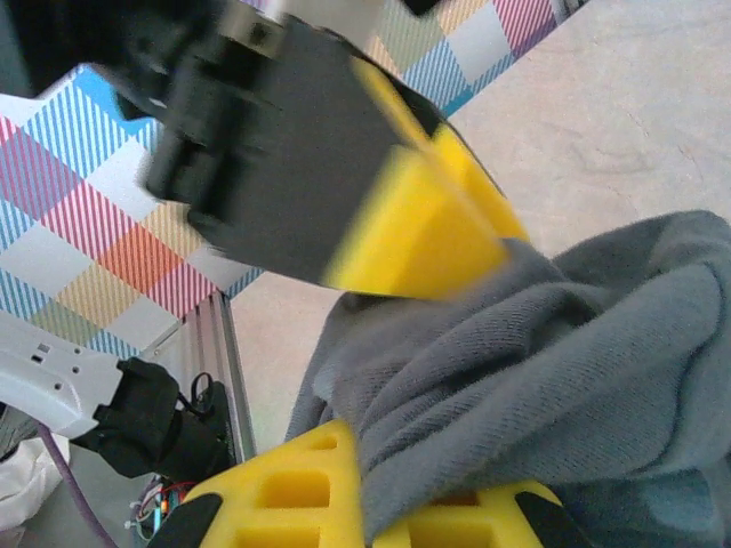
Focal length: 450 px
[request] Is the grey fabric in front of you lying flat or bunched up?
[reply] Bunched up
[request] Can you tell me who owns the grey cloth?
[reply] I can't tell who owns the grey cloth from this photo.
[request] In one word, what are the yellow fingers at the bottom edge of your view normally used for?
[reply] Gripping
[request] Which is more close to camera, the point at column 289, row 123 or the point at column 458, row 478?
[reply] The point at column 458, row 478
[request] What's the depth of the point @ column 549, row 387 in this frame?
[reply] 6.4 cm
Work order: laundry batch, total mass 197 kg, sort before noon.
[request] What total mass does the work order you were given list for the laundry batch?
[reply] The work order lists a total mass of 197 kg.
